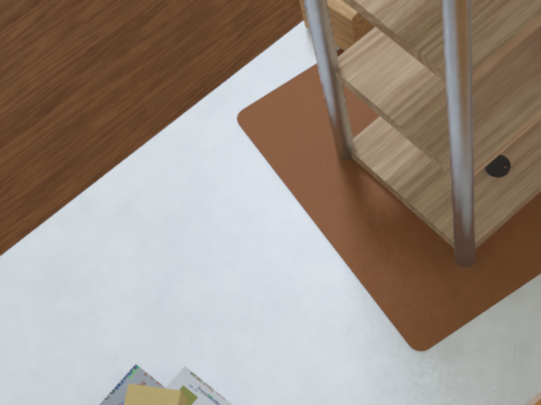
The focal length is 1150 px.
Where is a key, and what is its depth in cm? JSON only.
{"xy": [498, 166], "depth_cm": 119.3}
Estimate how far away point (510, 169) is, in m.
1.192
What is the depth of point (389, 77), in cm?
109.1
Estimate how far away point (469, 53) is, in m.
0.850
